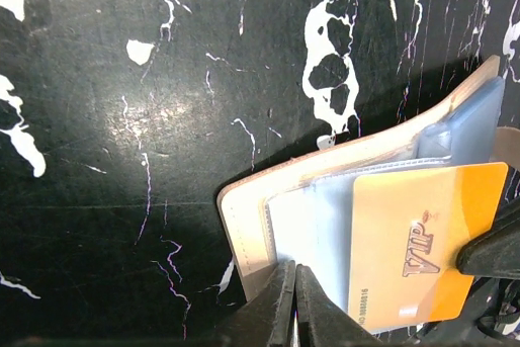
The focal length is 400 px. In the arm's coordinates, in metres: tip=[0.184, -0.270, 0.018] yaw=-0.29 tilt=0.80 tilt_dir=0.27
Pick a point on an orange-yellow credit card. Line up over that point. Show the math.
Orange-yellow credit card: at (415, 218)
Going straight down, the gripper lands at: (284, 265)
Error right in the image ≈ 0.037 m
Error up in the image ≈ 0.020 m
Image right, in the arm's axes = (cos(yaw), sin(yaw)) = (cos(-0.29), sin(-0.29)) = (0.958, -0.286)
Image up, in the arm's axes = (-sin(yaw), cos(yaw)) = (0.286, 0.958)
Move = error right · image right + error up · image up = 0.037 · (0.958, -0.286) + 0.020 · (0.286, 0.958) = (0.041, 0.009) m
Goal = tip + move = (0.184, -0.270) + (0.041, 0.009) = (0.225, -0.261) m
Distance to move = √(0.041² + 0.009²) = 0.042 m
Already lined up (within 0.02 m)? 0.042 ≥ 0.02, so no
